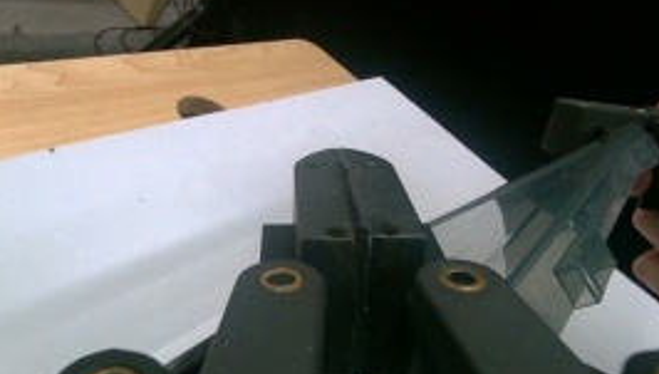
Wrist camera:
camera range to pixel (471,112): 47 inches
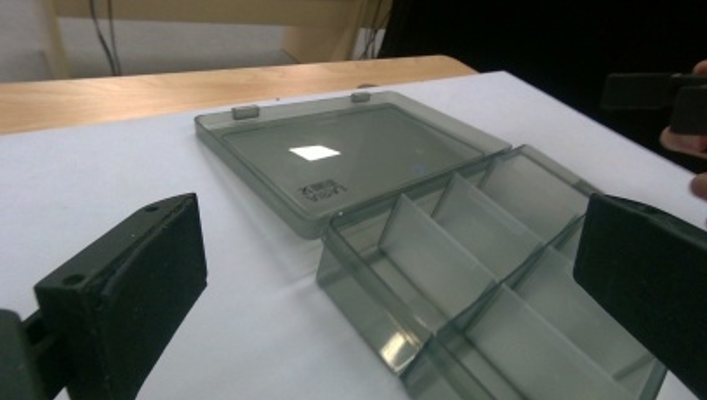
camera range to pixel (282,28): 95 inches
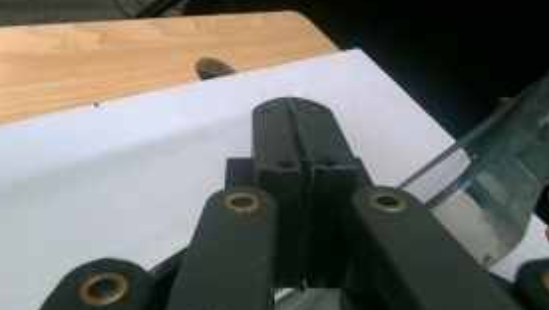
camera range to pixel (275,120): 4 inches
